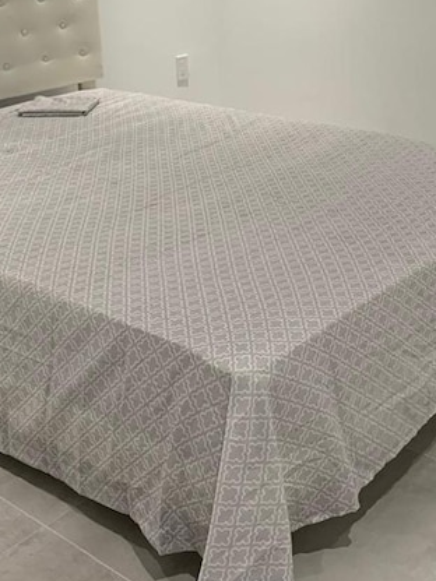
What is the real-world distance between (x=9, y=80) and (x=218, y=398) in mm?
2071

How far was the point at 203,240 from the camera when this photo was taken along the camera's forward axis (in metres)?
1.93

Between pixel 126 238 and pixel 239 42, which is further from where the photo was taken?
pixel 239 42

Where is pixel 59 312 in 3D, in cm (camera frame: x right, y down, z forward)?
(-30, 4, 171)

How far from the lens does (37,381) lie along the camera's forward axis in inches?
70.8

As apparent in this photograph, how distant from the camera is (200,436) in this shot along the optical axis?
1.51 m

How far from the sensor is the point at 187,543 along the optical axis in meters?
1.63

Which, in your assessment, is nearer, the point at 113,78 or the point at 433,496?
the point at 433,496

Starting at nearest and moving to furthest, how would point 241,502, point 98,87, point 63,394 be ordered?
point 241,502, point 63,394, point 98,87

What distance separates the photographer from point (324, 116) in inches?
152

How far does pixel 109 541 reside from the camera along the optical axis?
180 cm

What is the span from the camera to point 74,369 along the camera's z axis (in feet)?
5.58

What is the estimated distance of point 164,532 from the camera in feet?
5.37

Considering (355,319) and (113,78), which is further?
(113,78)

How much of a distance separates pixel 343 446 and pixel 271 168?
99 cm

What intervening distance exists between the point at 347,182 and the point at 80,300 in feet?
2.86

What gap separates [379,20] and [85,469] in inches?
97.2

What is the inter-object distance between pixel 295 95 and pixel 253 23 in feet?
1.26

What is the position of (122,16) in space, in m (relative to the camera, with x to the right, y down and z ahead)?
(-0.40, -1.14, 3.62)

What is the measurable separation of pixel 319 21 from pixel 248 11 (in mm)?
385

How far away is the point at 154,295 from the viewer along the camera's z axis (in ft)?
5.50

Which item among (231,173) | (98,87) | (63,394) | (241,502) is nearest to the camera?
(241,502)

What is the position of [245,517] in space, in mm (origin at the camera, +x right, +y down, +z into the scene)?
(45, 360, 1470)
